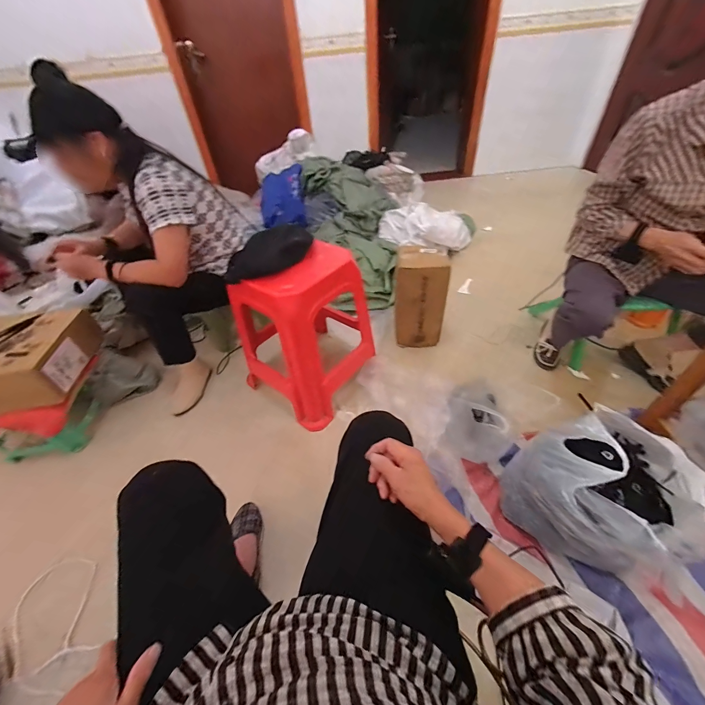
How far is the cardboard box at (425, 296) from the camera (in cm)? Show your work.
Endpoints: (426, 248), (412, 347)
Actual size ≈ 38.2 cm
Size in the image = √((426 - 412)² + (347 - 248)²) = 100 px
Focal length ≈ 320 px
Distance from the camera = focal length · actual size / size in the image = 320 · 38.2 / 100 = 122.2 cm
